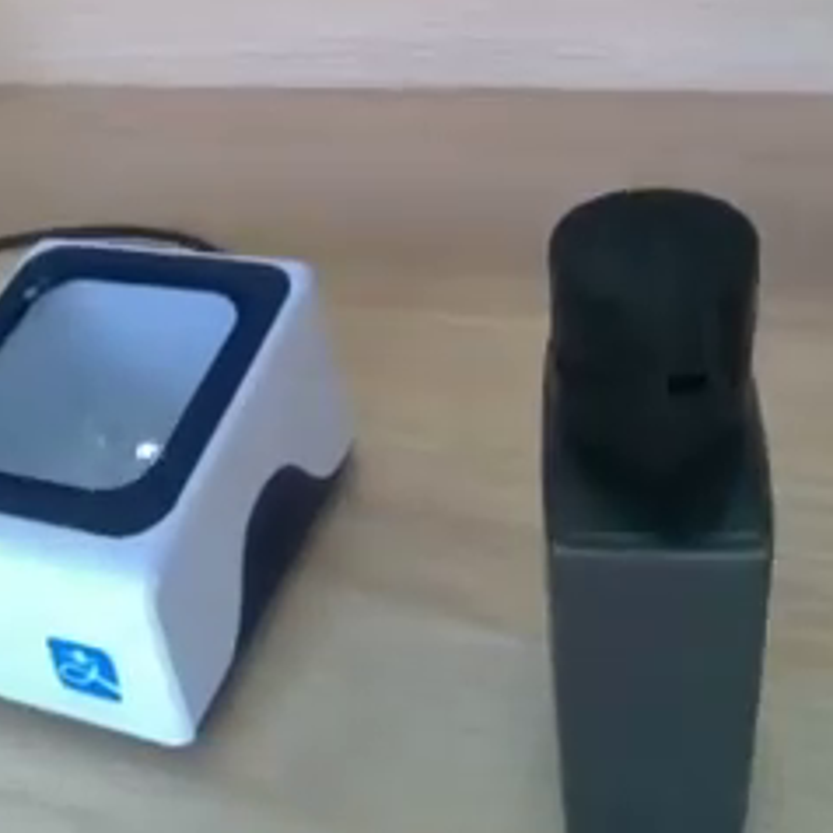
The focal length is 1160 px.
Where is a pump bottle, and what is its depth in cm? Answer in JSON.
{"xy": [656, 572], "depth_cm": 16.6}
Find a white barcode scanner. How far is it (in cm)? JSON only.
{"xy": [103, 484], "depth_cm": 26.9}
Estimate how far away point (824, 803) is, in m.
0.241
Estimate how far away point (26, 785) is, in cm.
27.5
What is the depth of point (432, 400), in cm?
35.9
